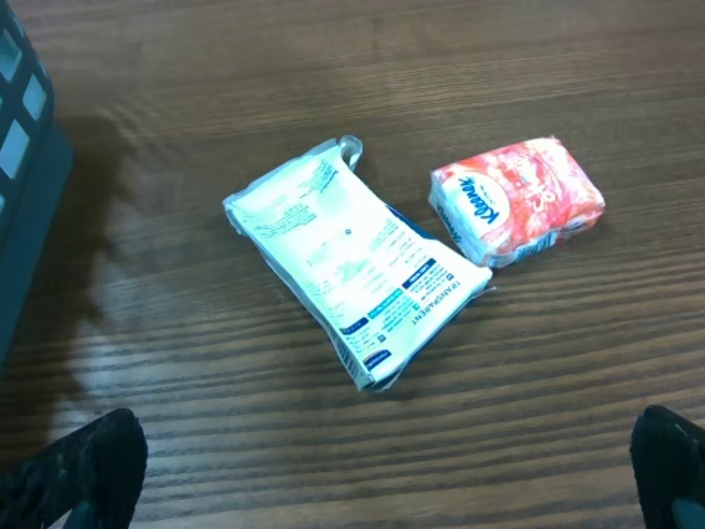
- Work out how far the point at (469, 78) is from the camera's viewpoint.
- 0.313 meters
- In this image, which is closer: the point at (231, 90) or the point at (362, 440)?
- the point at (362, 440)
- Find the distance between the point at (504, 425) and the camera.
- 0.202 meters
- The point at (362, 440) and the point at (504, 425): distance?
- 0.062 meters
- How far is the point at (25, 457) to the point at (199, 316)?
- 0.089 meters
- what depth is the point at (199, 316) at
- 0.239 meters
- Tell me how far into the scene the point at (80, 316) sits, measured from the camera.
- 0.243 meters
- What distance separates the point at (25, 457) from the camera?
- 0.211 meters
